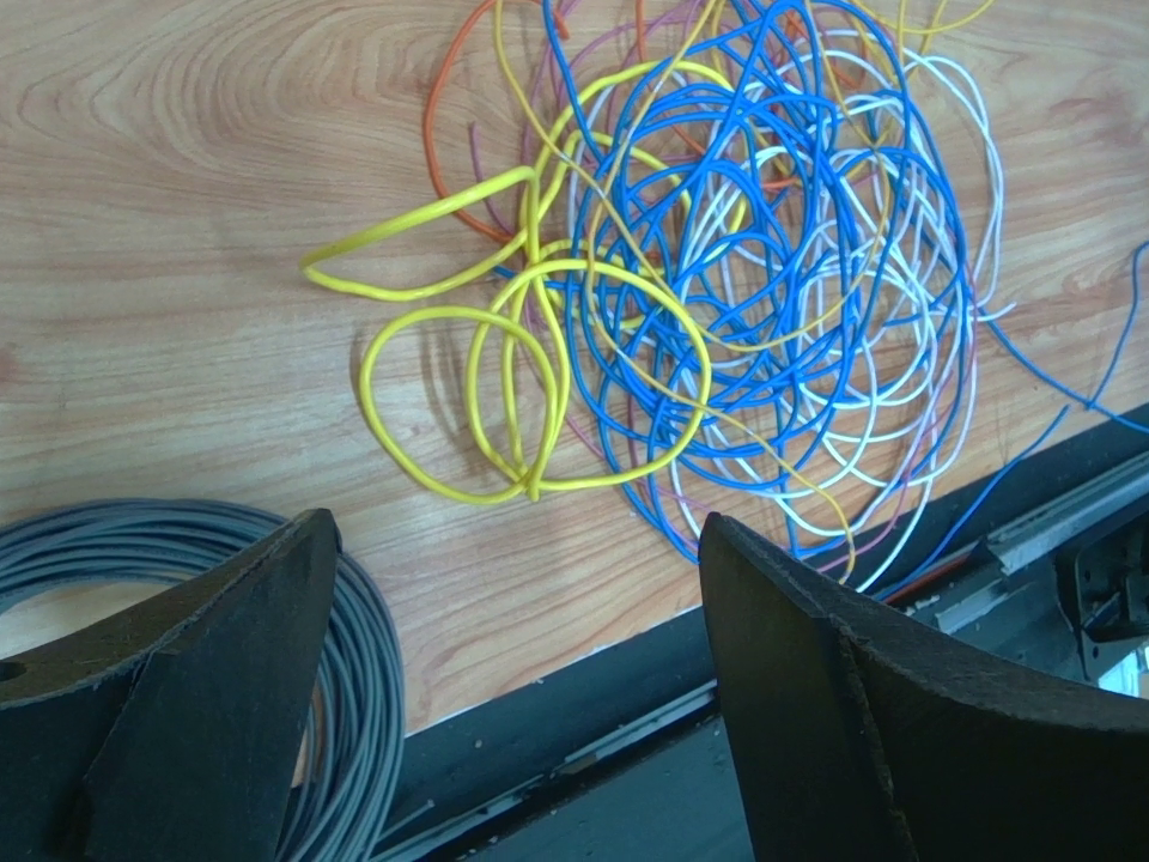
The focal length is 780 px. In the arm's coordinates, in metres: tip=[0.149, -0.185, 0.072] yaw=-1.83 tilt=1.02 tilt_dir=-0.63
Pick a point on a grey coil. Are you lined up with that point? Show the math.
Grey coil: pixel (113, 540)
Where the gripper would land if lowered vertically: (391, 517)
Offset right in the image ≈ -0.066 m
Offset up in the image ≈ -0.003 m
Image right, in the arm's axes = (cos(yaw), sin(yaw)) = (cos(-1.83), sin(-1.83)) = (-0.256, -0.967)
Image up, in the arm's axes = (-sin(yaw), cos(yaw)) = (0.967, -0.256)
Move = offset right × image right + offset up × image up = -0.066 × (-0.256, -0.967) + (-0.003) × (0.967, -0.256) = (0.014, 0.065) m
Goal = tip + move = (0.149, -0.185) + (0.014, 0.065) = (0.163, -0.120) m
Distance to move = √(0.014² + 0.065²) = 0.066 m
Lined up (within 0.02 m)? 0.066 ≥ 0.02, so no
